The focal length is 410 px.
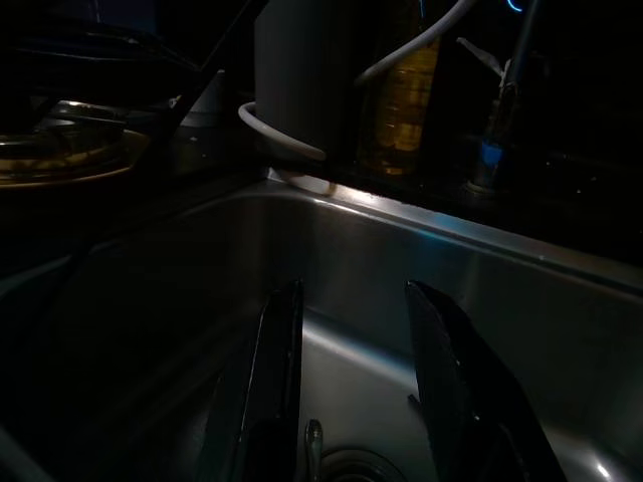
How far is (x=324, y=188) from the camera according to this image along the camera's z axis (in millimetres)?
492

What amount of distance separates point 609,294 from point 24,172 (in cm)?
50.8

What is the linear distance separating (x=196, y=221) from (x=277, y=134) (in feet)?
0.432

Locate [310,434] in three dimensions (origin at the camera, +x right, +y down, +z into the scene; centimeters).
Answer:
(-1.3, 20.4, 40.8)

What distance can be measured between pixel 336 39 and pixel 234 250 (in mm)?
265

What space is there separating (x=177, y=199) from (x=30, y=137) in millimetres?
131

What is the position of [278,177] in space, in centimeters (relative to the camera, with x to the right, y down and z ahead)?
(-5.8, -7.1, 51.9)

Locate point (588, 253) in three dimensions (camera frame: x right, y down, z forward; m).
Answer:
(0.246, 0.019, 0.376)

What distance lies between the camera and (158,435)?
1.258ft

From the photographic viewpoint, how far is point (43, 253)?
11.92 inches

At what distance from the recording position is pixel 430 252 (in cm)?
43.3

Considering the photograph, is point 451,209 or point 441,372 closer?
point 441,372

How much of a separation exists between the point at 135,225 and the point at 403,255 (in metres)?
0.273

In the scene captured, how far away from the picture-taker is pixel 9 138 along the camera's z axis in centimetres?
31.5

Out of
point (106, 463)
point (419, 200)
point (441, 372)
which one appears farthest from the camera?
point (419, 200)

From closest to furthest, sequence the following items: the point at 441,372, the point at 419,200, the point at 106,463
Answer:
1. the point at 441,372
2. the point at 106,463
3. the point at 419,200

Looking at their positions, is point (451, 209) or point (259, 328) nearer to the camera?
point (259, 328)

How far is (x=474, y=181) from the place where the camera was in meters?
0.458

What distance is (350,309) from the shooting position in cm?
50.3

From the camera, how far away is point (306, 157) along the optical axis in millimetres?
494

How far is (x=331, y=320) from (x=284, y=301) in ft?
1.437

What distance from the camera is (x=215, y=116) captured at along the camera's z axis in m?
0.621

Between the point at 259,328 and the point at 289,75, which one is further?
the point at 289,75
